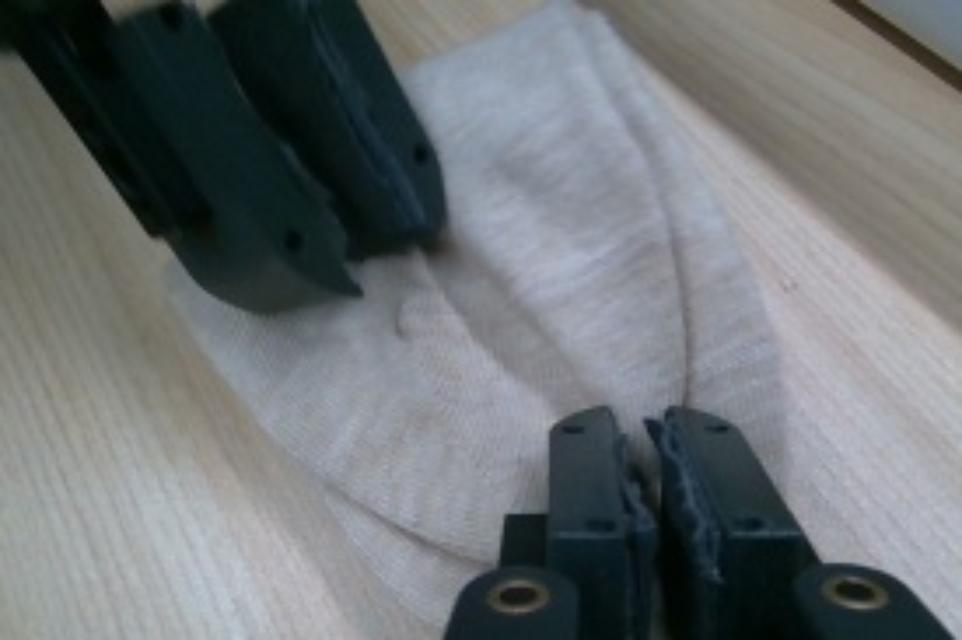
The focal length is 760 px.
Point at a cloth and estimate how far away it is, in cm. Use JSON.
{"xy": [582, 306], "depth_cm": 10.7}
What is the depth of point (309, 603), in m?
0.12
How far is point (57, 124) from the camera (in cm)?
16.8
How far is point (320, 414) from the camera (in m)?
0.12
